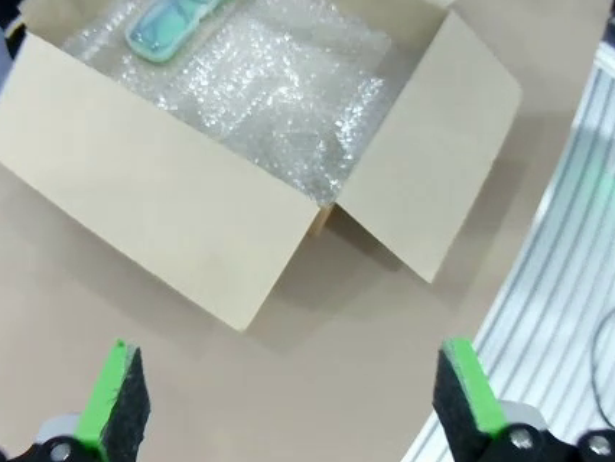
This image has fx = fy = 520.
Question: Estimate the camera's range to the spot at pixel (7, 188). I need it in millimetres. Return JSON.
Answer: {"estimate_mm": 508}

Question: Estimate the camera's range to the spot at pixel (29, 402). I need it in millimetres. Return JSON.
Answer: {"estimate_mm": 456}

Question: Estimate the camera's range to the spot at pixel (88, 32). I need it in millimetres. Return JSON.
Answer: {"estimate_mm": 536}

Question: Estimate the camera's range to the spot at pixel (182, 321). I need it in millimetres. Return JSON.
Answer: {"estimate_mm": 491}

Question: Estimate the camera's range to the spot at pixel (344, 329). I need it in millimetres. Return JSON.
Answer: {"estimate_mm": 501}

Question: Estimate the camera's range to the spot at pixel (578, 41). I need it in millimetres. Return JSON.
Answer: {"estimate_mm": 617}

